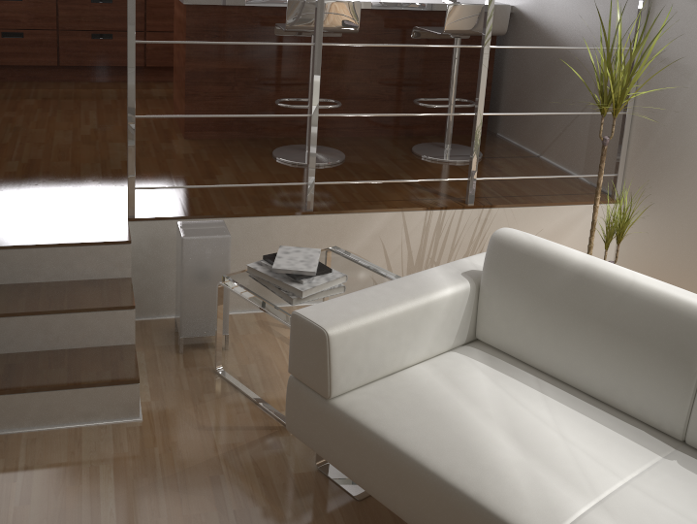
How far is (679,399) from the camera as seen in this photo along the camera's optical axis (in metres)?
2.31

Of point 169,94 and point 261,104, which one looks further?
point 169,94

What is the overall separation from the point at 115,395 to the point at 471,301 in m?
1.21

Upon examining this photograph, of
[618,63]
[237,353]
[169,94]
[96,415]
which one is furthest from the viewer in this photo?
[169,94]

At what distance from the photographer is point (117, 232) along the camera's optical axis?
3269 mm

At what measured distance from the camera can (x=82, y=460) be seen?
8.88 feet

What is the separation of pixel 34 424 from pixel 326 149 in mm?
2251

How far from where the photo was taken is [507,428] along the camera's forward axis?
7.59ft

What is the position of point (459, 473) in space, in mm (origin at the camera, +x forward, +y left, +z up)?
(2149, -262, -498)

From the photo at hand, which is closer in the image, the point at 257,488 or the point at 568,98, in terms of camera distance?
the point at 257,488

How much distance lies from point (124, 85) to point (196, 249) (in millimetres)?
3170

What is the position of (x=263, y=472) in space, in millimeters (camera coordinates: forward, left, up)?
(2729, 267, -639)

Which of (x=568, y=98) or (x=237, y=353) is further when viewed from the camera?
(x=568, y=98)

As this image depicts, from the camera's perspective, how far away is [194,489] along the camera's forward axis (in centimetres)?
263

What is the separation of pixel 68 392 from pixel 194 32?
2.32 m

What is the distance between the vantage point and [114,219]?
3.39m

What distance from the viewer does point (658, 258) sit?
12.8ft

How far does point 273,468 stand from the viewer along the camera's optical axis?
9.03ft

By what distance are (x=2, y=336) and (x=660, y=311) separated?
211cm

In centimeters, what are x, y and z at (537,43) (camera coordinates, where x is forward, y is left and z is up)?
(469, -106, 122)

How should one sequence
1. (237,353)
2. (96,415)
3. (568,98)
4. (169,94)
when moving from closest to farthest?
(96,415) < (237,353) < (568,98) < (169,94)

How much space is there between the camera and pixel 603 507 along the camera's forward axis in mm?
2052

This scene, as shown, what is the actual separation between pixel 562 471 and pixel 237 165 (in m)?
2.53
